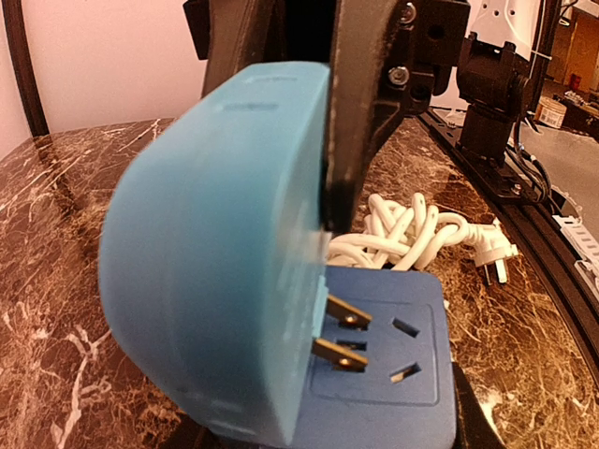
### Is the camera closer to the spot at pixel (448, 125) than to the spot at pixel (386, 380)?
no

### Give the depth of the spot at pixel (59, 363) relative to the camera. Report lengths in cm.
The depth of the spot at pixel (59, 363) is 15.1 cm.

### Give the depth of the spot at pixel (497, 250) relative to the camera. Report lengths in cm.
The estimated depth of the spot at pixel (497, 250) from the camera is 19.4 cm.

